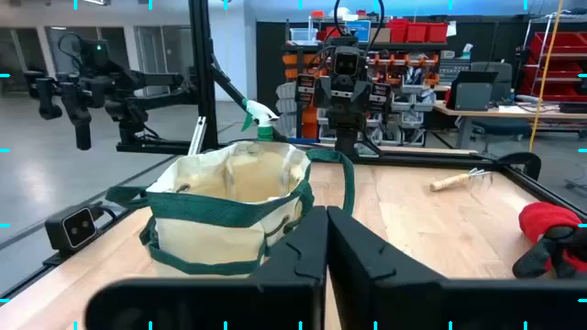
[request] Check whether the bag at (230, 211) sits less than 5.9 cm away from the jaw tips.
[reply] no
